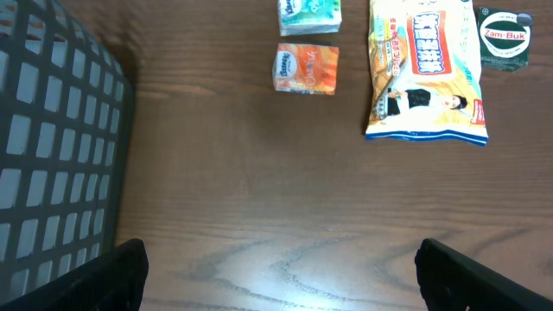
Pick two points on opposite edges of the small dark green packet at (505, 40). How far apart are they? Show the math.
True size: about 5.5 cm
Edges: (479, 37), (529, 43)
Apparent size = sqrt((529 - 479)^2 + (43 - 37)^2) = 50 px
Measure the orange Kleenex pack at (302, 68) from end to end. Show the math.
True size: about 7.3 cm
Edges: (273, 66), (336, 71)
Apparent size = sqrt((336 - 273)^2 + (71 - 66)^2) = 63 px
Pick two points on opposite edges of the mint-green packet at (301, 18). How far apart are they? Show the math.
True size: about 7.3 cm
Edges: (279, 18), (341, 18)
Apparent size = 341 - 279 = 62 px
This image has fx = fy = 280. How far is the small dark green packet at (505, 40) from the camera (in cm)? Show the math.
Depth = focal length * true size / apparent size = 280 * 5.5 / 50 = 30.8 cm
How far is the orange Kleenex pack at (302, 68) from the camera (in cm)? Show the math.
Depth = focal length * true size / apparent size = 280 * 7.3 / 63 = 32.4 cm
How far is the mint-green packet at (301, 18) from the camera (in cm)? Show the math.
Depth = focal length * true size / apparent size = 280 * 7.3 / 62 = 33.0 cm
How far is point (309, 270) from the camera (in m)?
0.325
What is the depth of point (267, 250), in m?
0.330
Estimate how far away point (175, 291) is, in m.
0.329
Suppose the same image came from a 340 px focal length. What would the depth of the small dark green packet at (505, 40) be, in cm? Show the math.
Depth = focal length * true size / apparent size = 340 * 5.5 / 50 = 37.4 cm
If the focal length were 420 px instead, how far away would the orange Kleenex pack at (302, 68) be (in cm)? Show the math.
Depth = focal length * true size / apparent size = 420 * 7.3 / 63 = 48.7 cm
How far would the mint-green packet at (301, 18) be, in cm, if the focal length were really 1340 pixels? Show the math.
Depth = focal length * true size / apparent size = 1340 * 7.3 / 62 = 157.8 cm
